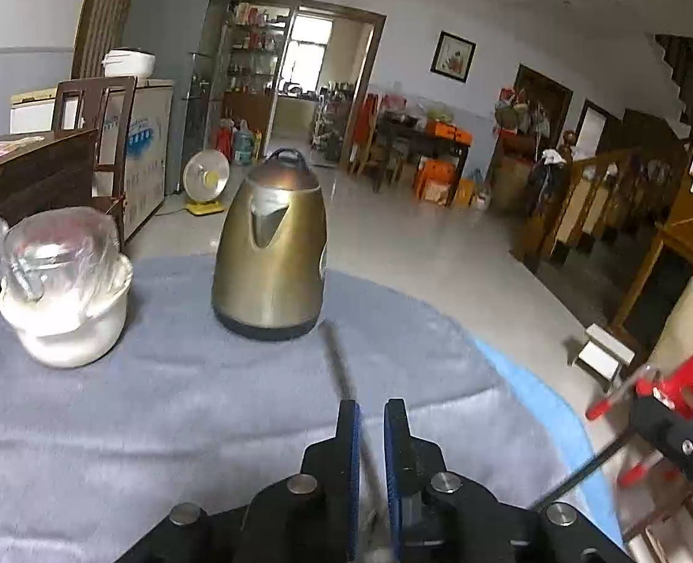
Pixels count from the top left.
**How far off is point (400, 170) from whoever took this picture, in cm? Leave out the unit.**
420.7

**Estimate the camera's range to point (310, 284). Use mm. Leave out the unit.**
481

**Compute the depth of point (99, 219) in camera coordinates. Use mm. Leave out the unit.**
375

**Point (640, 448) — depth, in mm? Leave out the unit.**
1160

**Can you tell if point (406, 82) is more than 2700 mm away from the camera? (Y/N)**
Y.

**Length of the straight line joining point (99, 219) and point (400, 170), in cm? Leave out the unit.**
412.2

